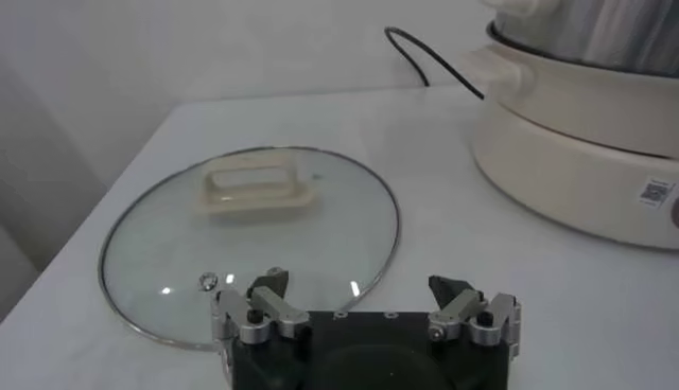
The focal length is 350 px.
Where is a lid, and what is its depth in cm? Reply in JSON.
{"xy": [291, 209], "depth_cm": 35.6}
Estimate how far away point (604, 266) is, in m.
0.29
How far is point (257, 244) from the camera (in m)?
0.32
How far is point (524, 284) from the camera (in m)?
0.28
